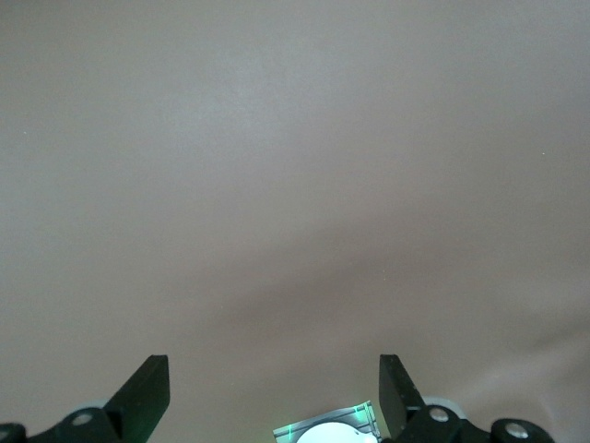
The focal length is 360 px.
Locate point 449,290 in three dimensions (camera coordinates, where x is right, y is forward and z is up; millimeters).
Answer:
(275, 645, -117)

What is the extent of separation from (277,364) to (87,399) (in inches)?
13.68

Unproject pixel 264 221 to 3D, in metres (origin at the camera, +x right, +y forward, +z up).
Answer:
(-0.056, 0.597, 0.006)

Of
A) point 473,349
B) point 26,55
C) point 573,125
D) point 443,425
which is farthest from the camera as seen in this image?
point 473,349

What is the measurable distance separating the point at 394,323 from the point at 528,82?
46.6 cm

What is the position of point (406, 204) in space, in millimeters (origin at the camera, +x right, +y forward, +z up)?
(184, 608, 36)

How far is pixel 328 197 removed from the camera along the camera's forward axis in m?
0.596

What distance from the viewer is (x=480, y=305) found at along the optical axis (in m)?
0.656

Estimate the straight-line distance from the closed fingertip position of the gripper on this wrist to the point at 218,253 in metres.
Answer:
0.455

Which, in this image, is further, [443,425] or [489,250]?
[489,250]

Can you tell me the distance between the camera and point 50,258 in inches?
23.00

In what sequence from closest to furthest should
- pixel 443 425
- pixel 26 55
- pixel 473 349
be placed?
pixel 443 425, pixel 26 55, pixel 473 349

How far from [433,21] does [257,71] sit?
286 millimetres

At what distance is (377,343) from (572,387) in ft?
1.359

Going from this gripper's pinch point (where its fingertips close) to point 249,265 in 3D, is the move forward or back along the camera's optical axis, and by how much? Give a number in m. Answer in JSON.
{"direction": "forward", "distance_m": 0.446}

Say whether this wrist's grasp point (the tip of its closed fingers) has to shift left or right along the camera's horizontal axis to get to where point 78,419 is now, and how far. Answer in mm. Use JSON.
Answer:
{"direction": "left", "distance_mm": 53}

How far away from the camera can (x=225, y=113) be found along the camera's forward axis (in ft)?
1.833

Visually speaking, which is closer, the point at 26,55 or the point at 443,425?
the point at 443,425

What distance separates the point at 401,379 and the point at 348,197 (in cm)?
48.6

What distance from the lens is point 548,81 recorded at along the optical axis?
0.584 metres

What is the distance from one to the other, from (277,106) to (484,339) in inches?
22.34

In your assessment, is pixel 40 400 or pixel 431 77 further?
pixel 40 400

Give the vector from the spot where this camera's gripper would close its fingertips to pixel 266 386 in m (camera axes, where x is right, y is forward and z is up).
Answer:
(-0.047, 0.494, -0.235)

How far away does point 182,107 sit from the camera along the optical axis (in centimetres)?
55.3

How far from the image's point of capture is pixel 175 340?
628 millimetres

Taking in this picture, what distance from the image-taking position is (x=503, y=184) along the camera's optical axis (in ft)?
2.012

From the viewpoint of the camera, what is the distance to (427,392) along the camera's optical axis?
0.686m
